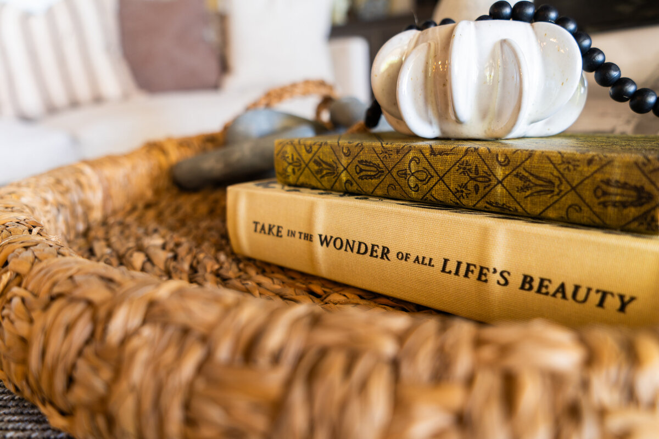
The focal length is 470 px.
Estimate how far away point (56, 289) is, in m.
0.183
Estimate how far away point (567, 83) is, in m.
0.239
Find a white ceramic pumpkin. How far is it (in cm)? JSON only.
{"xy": [480, 81], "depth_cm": 24.0}
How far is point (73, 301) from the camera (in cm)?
17.9
